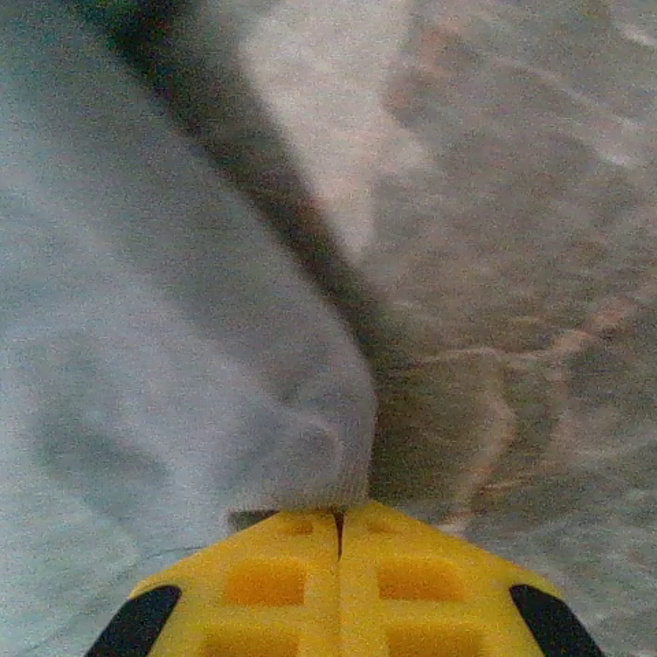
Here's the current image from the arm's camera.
In the gripper's frame, the cloth at (127, 372) sits relative to its pointing line, up or down, at 2.3 centimeters up.
The forward distance from the fingertips along the approach axis to the cloth at (127, 372) is 1.4 centimeters.
